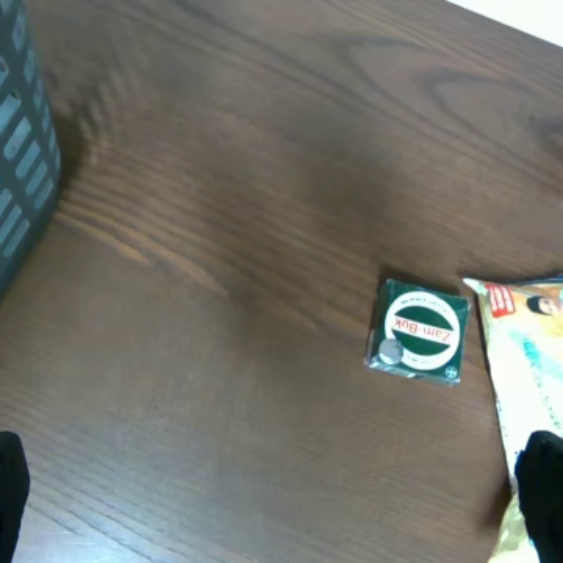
Grasp planning: width of the green packet at <418, 329>, in inches? Format: JSON
=> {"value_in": 2.5}
I want to know how far the green packet at <418, 329> is from the camera. I need it in inches. Format: JSON
=> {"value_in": 14.1}
